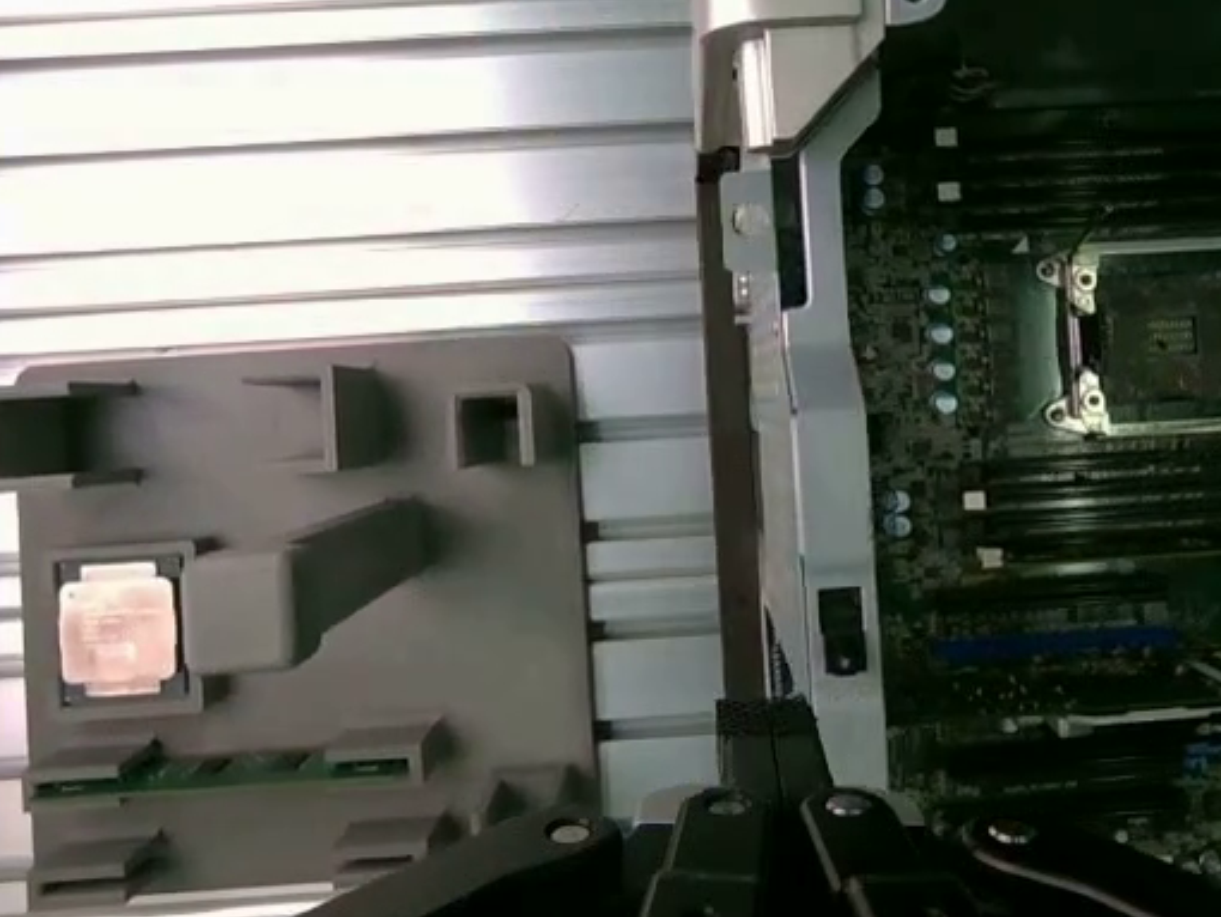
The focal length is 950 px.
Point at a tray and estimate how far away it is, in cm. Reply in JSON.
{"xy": [424, 618], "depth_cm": 37.2}
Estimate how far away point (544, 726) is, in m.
0.37
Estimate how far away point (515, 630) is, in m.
0.37
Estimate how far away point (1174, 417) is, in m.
0.36
